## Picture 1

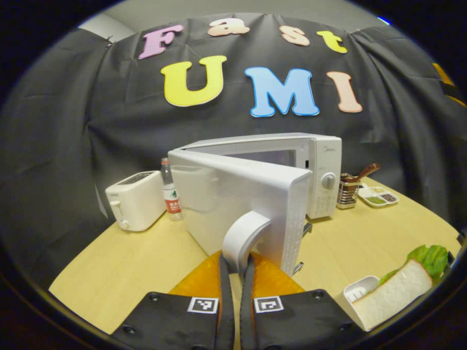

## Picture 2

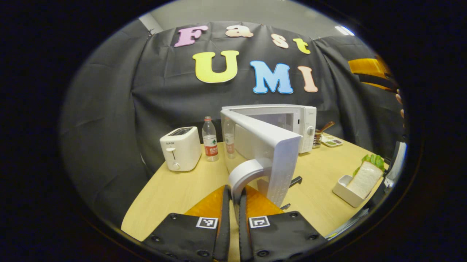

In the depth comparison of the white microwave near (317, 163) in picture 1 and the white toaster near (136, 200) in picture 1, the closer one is the white microwave.
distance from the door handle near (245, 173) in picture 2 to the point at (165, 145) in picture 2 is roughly 41 centimetres
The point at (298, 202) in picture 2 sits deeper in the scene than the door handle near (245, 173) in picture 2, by 13 centimetres.
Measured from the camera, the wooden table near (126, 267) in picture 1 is 30 centimetres away.
